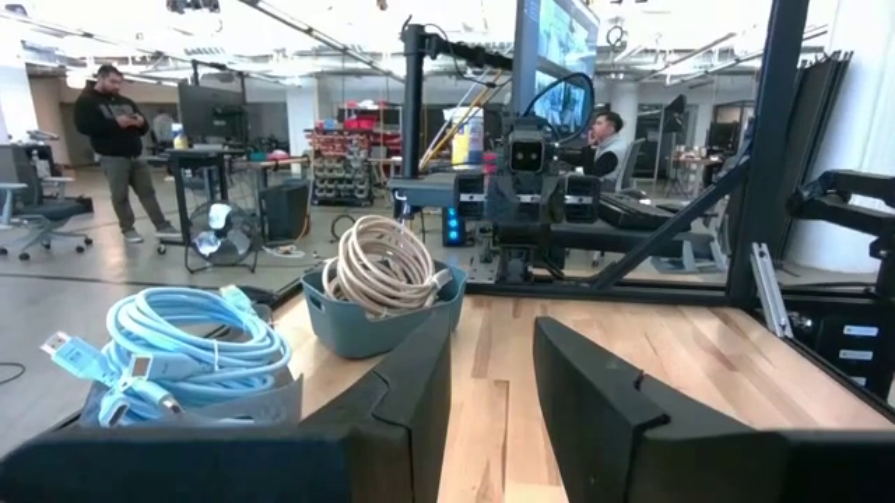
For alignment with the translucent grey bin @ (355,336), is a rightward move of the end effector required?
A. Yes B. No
B. No
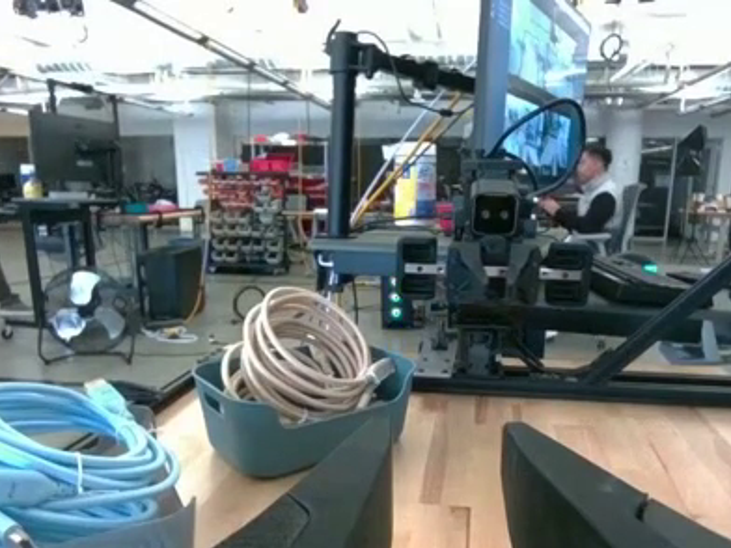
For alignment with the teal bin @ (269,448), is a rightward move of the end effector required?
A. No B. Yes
A. No
